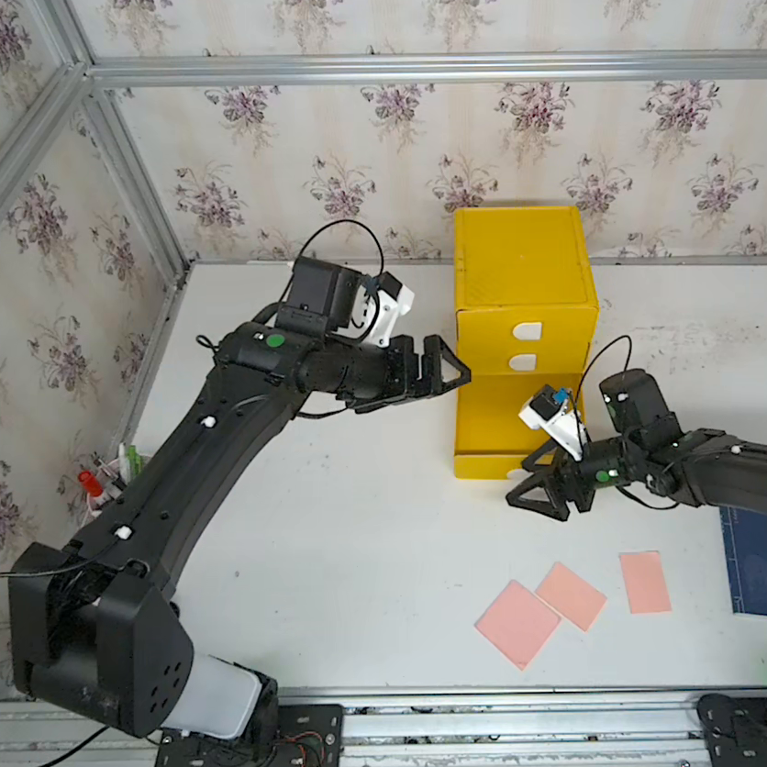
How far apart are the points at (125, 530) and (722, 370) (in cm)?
91.4
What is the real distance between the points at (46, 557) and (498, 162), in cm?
86.5
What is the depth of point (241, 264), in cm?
124.6
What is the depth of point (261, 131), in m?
1.068
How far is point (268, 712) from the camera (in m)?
0.659
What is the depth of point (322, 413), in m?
0.684
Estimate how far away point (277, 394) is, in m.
0.538
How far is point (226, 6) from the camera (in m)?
0.920
